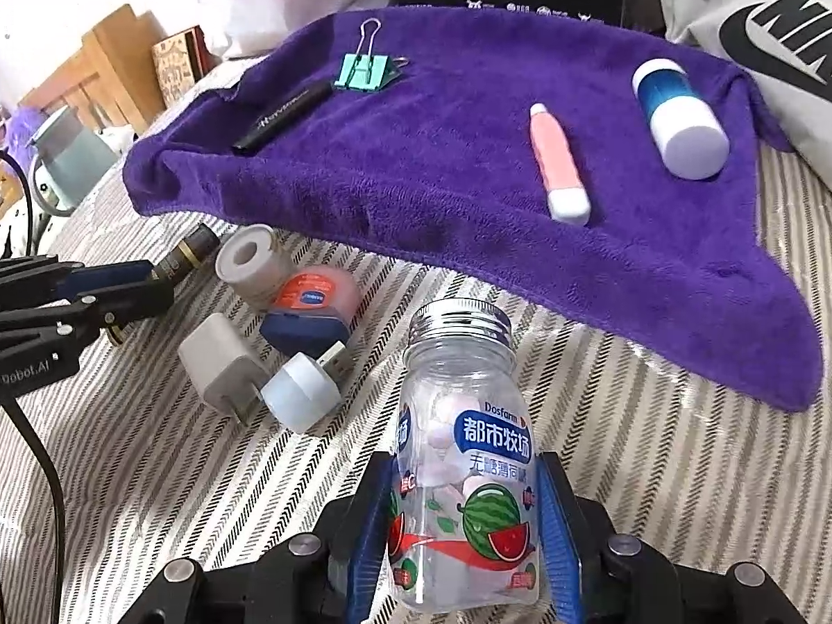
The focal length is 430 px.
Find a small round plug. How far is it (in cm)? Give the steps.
Position in the image: (304, 386)
Edges: (290, 359), (333, 412)
Apparent size = √((333 − 290)² + (412 − 359)²) = 68 px
True size ≈ 2.3 cm
Depth = focal length × true size ÷ apparent size = 430 × 2.3 ÷ 68 = 14.5 cm
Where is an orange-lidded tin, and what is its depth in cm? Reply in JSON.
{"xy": [311, 314], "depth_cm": 14.9}
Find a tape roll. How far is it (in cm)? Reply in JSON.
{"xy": [252, 262], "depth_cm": 15.2}
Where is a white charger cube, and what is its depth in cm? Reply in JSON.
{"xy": [221, 366], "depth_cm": 13.7}
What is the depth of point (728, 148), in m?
0.16
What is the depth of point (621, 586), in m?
0.07
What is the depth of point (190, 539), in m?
0.13
